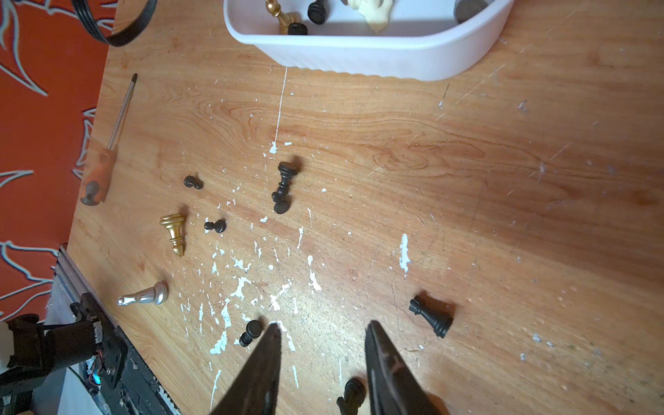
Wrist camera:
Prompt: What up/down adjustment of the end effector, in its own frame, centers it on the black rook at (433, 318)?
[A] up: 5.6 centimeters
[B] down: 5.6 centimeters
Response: B

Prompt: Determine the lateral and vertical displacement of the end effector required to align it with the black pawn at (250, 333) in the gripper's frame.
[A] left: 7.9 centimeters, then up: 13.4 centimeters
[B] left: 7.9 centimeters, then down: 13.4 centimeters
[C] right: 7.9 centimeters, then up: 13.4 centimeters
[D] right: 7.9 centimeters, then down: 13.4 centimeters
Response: B

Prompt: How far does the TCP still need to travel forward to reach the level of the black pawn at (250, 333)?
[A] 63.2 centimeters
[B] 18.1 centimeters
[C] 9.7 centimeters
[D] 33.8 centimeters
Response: C

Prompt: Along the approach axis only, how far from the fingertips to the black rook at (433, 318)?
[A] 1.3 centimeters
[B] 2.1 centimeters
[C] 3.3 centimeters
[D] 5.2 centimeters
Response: D

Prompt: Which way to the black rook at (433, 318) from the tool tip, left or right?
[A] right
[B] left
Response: A

